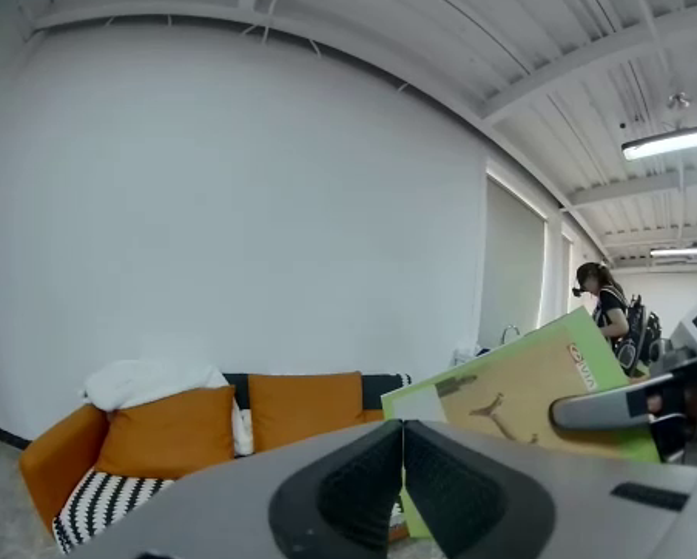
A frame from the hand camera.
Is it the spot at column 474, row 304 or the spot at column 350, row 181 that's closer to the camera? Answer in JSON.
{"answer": "spot at column 350, row 181"}
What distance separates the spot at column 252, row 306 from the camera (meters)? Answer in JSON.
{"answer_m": 1.11}
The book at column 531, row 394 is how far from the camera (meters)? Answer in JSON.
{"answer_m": 0.15}
